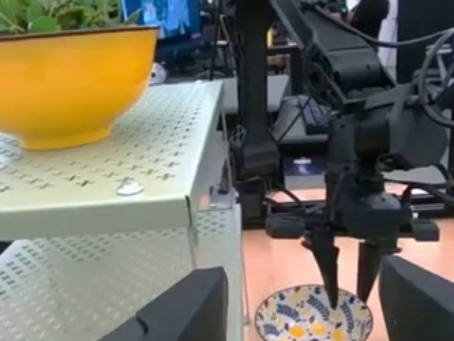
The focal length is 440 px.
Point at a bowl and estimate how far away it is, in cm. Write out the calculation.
Pixel: (314, 334)
Endpoints: (256, 330), (371, 330)
Apparent size = 371 - 256 = 115 px
Physical size: about 12.5 cm
Depth = focal length * physical size / apparent size = 440 * 12.5 / 115 = 47.8 cm
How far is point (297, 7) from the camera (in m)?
0.485
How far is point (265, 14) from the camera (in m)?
0.617
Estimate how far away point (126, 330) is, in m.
0.070
